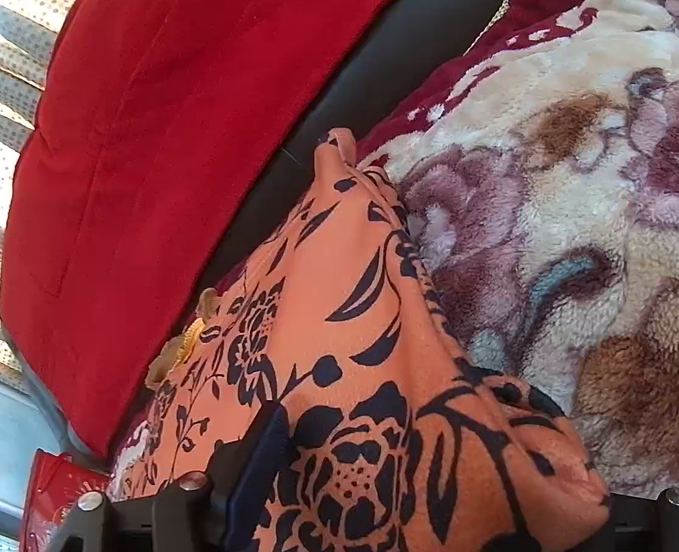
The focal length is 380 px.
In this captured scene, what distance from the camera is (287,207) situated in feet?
1.213

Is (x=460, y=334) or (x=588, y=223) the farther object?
(x=460, y=334)

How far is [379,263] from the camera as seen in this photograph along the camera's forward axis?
0.436 feet

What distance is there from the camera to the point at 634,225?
92 mm

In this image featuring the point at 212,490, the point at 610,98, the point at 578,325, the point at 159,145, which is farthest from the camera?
the point at 159,145

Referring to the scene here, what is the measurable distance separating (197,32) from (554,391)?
1.505 feet

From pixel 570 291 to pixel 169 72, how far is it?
1.488 feet

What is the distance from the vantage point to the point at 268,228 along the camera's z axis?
0.383 metres

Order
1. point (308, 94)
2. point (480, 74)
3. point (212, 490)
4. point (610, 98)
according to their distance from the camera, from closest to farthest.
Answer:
point (212, 490) < point (610, 98) < point (480, 74) < point (308, 94)

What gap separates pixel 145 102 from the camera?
387 millimetres

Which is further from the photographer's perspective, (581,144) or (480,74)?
(480,74)

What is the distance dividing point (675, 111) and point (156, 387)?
1.408ft

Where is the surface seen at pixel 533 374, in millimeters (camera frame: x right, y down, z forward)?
(59, 30, 102)

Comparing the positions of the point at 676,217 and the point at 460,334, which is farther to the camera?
the point at 460,334

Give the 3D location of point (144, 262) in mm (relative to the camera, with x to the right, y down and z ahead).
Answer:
(-265, -22, 461)

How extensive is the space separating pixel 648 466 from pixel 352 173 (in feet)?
0.583

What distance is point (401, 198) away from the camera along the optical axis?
0.206m

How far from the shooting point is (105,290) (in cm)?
50.8

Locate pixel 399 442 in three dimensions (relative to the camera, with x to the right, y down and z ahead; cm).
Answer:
(1.5, 4.2, 8.8)

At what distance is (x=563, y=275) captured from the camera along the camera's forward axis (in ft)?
0.353

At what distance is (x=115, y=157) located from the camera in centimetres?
42.6

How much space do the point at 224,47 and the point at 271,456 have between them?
399mm

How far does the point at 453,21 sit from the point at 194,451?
1.299ft
